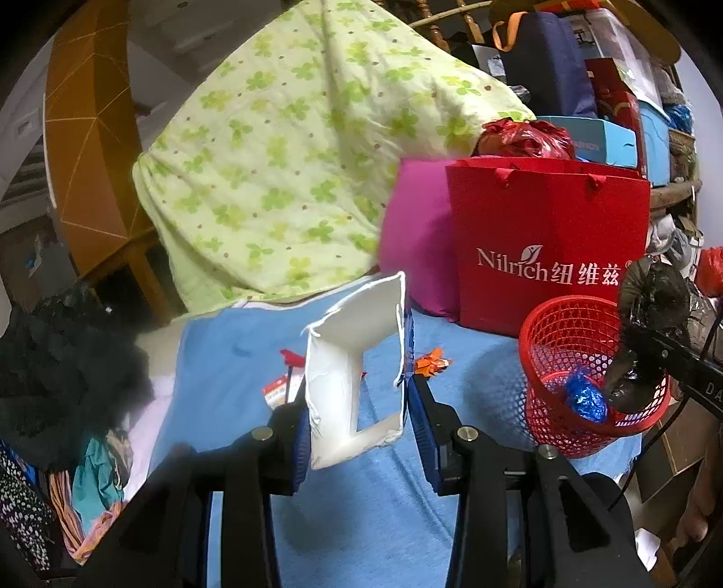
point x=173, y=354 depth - 736 mm
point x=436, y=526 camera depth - 252 mm
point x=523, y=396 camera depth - 371 mm
